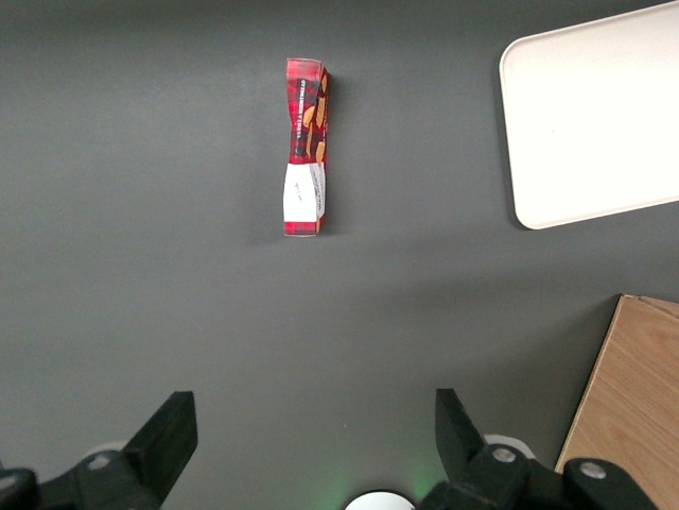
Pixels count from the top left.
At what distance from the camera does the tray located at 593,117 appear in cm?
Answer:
roughly 57 cm
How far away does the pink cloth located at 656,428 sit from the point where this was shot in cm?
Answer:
no pink cloth visible
